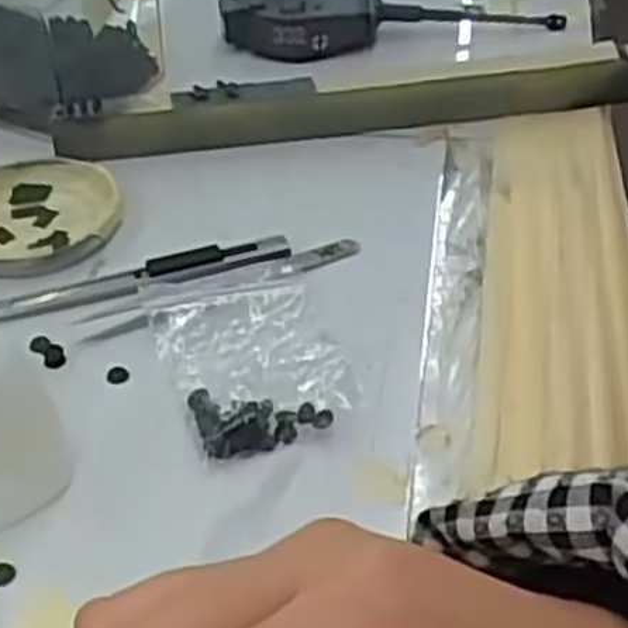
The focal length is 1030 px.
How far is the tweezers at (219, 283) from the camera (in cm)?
42.4
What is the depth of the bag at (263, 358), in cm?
39.2
